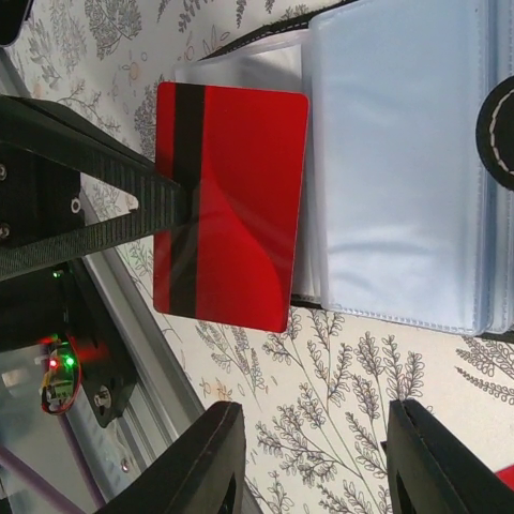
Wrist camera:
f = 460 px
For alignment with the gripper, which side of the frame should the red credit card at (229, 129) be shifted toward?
right
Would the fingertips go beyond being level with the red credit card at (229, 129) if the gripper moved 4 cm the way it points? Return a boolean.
False
